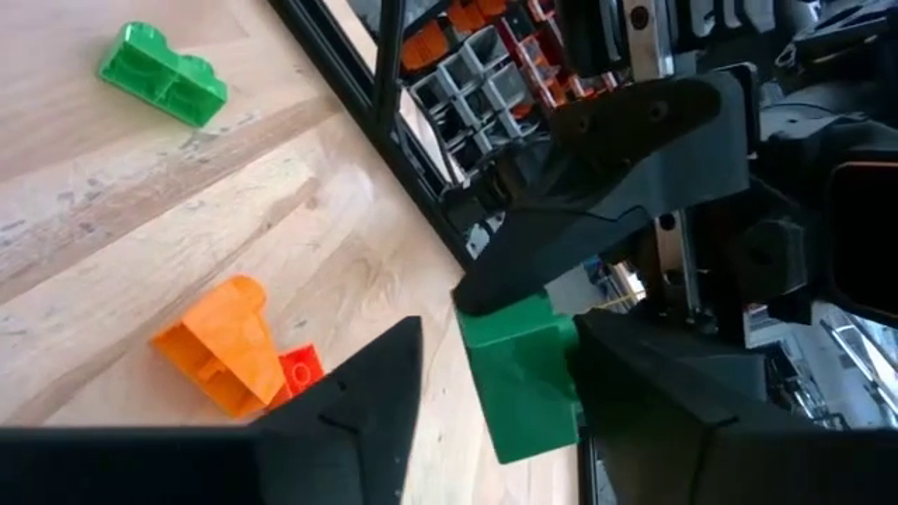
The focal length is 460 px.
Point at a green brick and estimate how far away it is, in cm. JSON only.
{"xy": [170, 77], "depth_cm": 28.2}
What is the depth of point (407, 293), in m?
0.45
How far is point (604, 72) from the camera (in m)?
0.15
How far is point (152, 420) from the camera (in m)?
0.22
